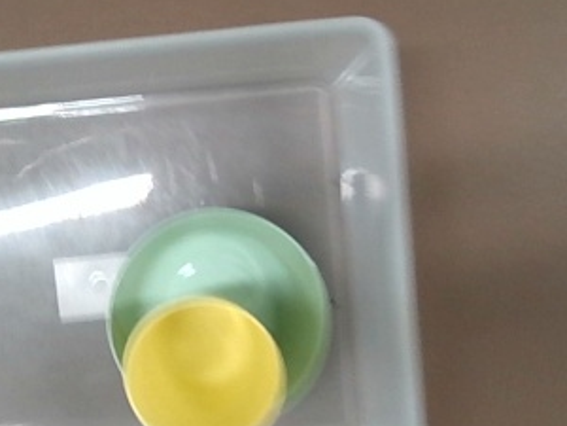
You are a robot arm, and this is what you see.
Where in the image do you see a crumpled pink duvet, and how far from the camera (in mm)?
Not found

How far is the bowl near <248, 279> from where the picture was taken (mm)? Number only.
416

